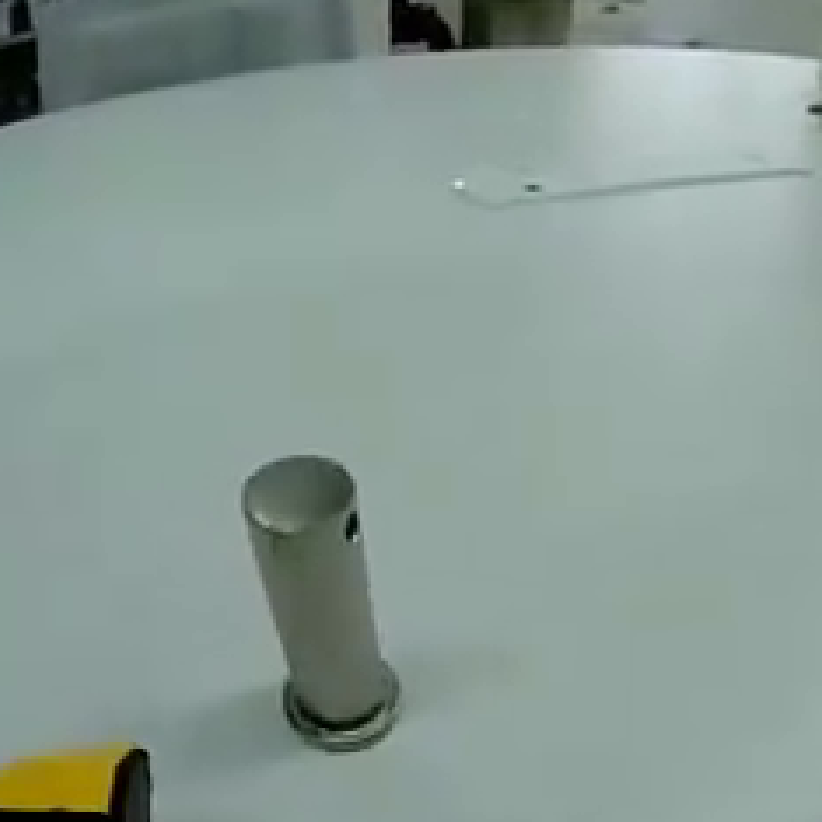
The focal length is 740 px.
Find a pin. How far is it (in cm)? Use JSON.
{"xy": [323, 596], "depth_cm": 12.5}
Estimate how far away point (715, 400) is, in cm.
25.8
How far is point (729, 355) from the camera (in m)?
0.284
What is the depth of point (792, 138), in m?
0.608
